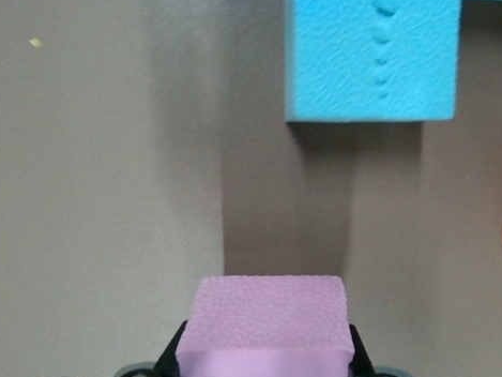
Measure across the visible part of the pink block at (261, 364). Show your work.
Physical size ~ 5.0 cm
Endpoints: (179, 364), (347, 364)
Size in pixels = 347 - 179 = 168 px
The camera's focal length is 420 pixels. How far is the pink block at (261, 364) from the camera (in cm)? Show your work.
Distance from the camera = focal length * physical size / size in pixels = 420 * 5.0 / 168 = 12.5 cm
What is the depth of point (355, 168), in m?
0.212
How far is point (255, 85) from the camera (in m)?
0.202
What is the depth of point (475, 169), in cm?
21.6
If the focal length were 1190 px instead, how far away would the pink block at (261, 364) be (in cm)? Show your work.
Distance from the camera = focal length * physical size / size in pixels = 1190 * 5.0 / 168 = 35.4 cm
